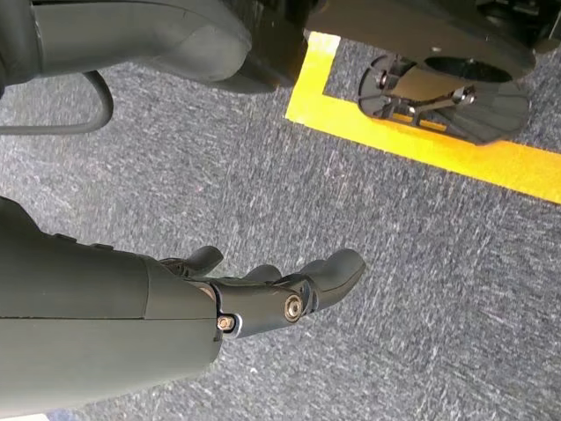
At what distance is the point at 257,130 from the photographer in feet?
1.566

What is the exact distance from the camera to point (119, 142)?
584mm

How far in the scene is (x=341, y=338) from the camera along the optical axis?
1.435 ft

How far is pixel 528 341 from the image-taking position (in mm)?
365

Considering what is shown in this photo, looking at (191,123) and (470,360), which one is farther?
(191,123)

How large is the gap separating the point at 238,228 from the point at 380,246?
6.91 inches

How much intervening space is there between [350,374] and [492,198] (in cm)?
23.3

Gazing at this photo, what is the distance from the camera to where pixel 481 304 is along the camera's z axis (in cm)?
37.9

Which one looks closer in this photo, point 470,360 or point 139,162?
point 470,360

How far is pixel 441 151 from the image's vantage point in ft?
1.303

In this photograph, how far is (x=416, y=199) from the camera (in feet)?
1.316

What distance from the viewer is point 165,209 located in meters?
0.545

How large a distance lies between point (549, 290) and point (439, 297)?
0.293 feet

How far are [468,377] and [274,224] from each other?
0.819 ft

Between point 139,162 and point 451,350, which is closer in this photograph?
point 451,350

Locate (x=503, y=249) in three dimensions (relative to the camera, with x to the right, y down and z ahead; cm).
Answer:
(20.4, 3.6, 37.2)

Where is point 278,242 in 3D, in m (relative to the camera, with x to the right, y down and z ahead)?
(-0.003, 0.038, 0.468)

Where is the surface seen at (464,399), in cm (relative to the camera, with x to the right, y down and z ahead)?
(17.5, 18.0, 38.4)

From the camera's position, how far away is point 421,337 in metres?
0.401

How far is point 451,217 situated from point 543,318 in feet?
0.381

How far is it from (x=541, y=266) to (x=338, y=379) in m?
0.230
